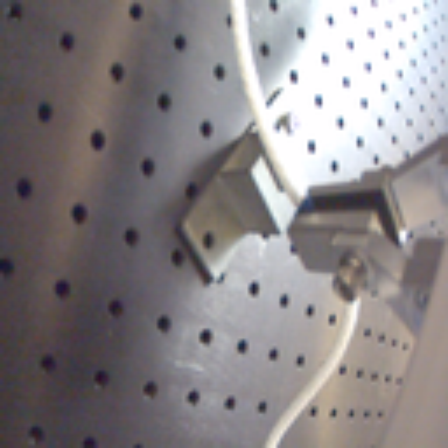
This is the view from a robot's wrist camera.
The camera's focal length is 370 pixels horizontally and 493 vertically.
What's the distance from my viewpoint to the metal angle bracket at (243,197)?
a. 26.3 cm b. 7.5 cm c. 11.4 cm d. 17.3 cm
d

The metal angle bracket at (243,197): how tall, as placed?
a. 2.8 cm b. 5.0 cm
a

